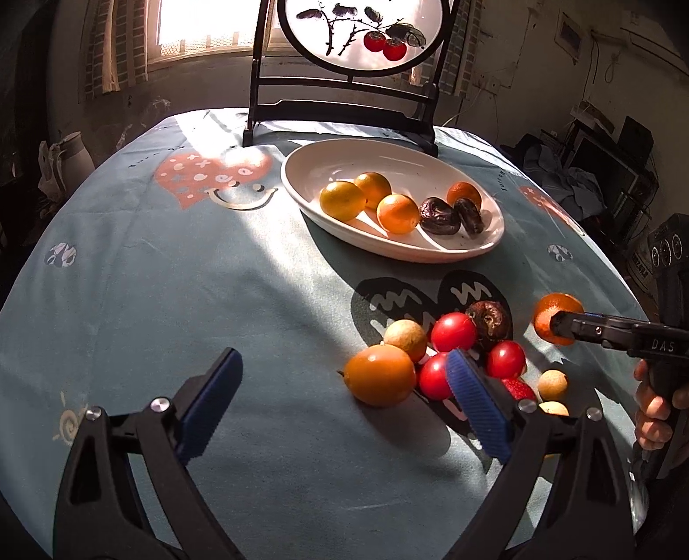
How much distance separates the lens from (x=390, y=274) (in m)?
0.217

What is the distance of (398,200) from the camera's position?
22.2 cm

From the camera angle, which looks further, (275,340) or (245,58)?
(245,58)

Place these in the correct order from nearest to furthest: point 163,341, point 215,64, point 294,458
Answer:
1. point 294,458
2. point 163,341
3. point 215,64

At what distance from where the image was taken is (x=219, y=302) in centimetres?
17.2

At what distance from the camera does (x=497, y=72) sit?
2.821ft

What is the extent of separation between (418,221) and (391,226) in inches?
1.12

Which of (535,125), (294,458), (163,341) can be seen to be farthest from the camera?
(535,125)

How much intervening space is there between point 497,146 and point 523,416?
4.915ft

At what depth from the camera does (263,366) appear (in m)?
0.149

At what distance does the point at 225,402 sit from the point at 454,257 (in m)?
0.183

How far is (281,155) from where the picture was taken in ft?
1.110

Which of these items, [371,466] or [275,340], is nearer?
[371,466]

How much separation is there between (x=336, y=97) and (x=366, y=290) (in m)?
1.008

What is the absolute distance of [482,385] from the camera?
3.18 inches

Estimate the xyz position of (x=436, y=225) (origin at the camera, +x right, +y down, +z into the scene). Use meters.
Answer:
(0.089, -0.052, 0.247)

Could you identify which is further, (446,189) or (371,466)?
(446,189)

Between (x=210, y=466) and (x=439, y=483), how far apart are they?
12.5 centimetres

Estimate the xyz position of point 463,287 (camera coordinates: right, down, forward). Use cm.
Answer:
(10.6, 0.7, 22.4)

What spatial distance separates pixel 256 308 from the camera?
0.576 feet

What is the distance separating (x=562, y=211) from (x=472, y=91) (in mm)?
901

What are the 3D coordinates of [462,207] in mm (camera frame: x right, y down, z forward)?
(120, -73, 249)

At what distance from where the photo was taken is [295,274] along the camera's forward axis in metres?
0.202
